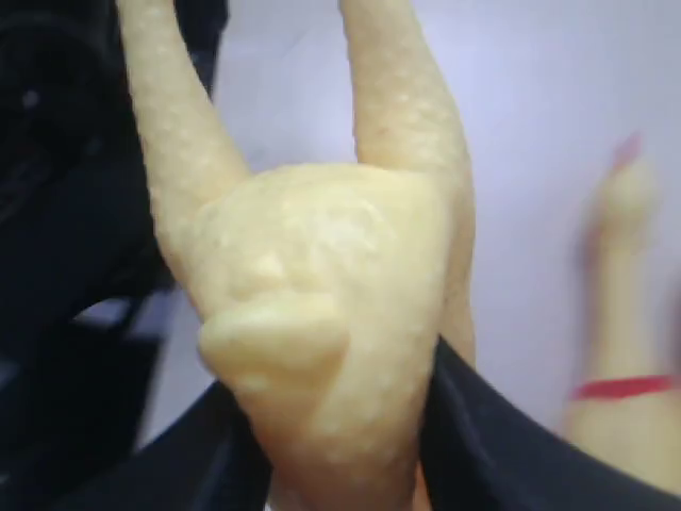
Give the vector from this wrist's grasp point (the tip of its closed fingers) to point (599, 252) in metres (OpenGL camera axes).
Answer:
(0.188, 0.020, -0.265)

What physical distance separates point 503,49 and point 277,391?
1.533 ft

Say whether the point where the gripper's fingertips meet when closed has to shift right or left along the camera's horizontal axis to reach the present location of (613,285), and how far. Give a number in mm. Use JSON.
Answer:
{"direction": "right", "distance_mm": 191}

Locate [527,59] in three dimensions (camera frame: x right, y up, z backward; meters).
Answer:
(0.168, 0.155, -0.471)

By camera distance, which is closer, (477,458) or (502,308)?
(477,458)

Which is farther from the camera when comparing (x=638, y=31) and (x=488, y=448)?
(x=638, y=31)

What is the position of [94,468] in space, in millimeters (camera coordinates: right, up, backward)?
(-165, -159, -358)

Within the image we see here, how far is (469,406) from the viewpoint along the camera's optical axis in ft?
0.276

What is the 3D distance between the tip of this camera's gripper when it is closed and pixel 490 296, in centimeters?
29.8

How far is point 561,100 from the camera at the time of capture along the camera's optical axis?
44.9 centimetres

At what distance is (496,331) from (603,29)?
29.8 cm

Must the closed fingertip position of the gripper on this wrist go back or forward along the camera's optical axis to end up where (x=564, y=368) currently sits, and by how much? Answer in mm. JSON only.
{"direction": "forward", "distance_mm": 253}

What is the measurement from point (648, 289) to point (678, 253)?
3.7 cm

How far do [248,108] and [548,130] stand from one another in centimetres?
25.8

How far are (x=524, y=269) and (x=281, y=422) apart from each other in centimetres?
35.1

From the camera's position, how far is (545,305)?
39.0 cm

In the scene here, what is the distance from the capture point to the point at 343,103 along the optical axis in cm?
46.5

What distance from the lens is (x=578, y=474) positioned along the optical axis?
0.212 ft

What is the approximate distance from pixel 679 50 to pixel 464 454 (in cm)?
51.5

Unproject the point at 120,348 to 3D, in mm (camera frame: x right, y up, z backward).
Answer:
(-160, -84, -387)

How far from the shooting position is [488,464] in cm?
6.8

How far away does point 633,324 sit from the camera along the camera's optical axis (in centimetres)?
36.3

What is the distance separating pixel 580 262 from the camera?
397mm

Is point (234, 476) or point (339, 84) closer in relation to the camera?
point (234, 476)

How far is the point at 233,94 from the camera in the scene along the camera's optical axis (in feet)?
1.571
